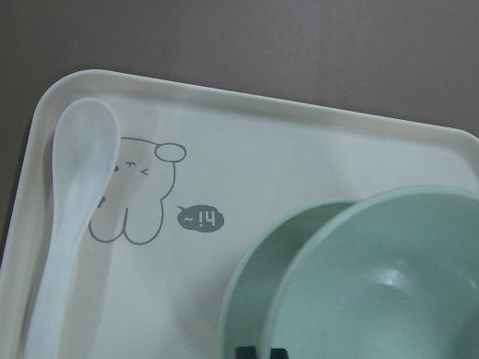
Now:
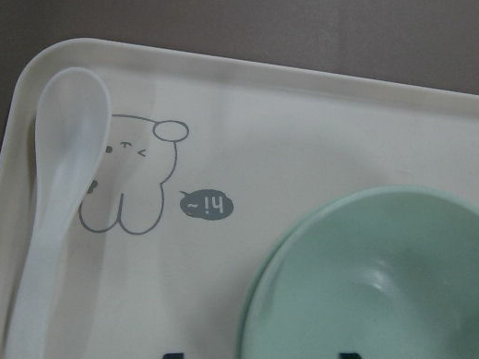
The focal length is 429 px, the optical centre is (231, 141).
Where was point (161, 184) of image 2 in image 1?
[162, 199]
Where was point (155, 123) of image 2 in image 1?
[157, 145]
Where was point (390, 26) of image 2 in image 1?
[364, 61]
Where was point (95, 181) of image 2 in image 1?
[104, 197]
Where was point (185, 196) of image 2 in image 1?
[182, 210]
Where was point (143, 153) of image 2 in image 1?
[146, 172]
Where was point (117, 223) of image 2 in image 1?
[122, 234]
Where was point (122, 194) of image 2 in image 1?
[127, 208]
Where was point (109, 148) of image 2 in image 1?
[116, 167]
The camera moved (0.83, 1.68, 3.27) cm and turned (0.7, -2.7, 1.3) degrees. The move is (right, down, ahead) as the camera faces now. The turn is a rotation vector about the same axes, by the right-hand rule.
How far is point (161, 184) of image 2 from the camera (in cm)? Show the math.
Match in image 1: (162, 199)
Lens distortion: small
Without the rotation = (162, 199) rotated by (-0.7, 2.7, -1.3) degrees = (184, 205)
Disparity in x = 184 - 161 = 23 px
Pixels from centre = 184 - 231 = -47 px
Depth = (focal length · move right - pixels from centre · move ahead) / disparity = (429 · 0.83 - (-47) · 3.27) / 23 = (356.07 - (-153.69)) / 23 = 509.76 / 23 = 22.2 cm
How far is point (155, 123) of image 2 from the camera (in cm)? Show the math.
Match in image 1: (157, 145)
Lens distortion: small
Without the rotation = (157, 145) rotated by (-0.7, 2.7, -1.3) degrees = (178, 152)
Disparity in y = 152 - 123 = 29 px
Pixels from centre = 152 - 141 = 11 px
Depth = (focal length · move down - pixels from centre · move ahead) / disparity = (429 · 1.68 - 11 · 3.27) / 29 = (720.72 - 35.97) / 29 = 684.75 / 29 = 23.6 cm
